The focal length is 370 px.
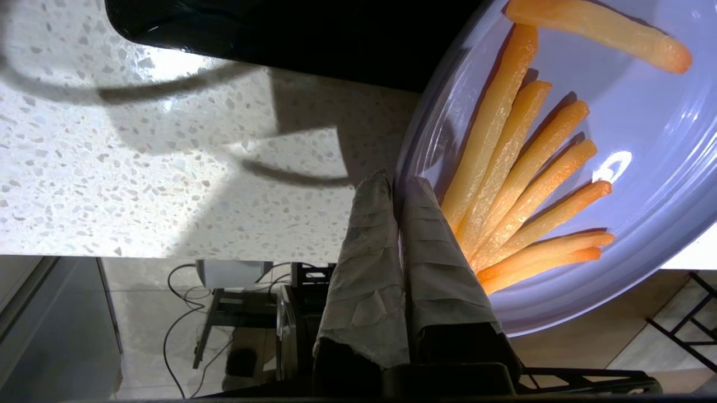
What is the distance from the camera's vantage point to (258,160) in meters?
0.156

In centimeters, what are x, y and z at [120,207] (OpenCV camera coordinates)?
(-10.3, -0.1, 15.7)

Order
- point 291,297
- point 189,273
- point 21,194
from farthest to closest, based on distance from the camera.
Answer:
point 189,273 → point 291,297 → point 21,194

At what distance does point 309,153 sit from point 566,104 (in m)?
0.115

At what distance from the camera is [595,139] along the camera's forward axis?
0.572 feet

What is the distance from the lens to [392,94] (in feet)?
0.490

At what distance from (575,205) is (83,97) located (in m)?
0.221

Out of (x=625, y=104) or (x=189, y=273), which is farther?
(x=189, y=273)

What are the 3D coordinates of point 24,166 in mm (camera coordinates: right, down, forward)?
(-128, -16, 139)

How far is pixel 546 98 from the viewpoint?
0.508 feet

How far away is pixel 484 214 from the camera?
0.538 feet

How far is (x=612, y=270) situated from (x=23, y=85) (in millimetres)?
282

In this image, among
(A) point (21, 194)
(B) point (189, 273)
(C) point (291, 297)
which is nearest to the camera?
(A) point (21, 194)

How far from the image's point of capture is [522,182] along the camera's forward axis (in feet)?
0.549

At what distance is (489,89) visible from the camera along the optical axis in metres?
0.138

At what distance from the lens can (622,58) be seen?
15.1 centimetres

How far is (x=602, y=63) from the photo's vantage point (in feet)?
0.496

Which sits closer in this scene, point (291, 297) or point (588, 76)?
point (588, 76)

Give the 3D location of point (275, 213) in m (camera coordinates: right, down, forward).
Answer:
(-0.040, 0.002, 0.174)

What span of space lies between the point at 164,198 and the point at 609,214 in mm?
224

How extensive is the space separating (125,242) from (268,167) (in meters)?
0.076

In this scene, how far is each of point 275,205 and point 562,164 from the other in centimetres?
13.7
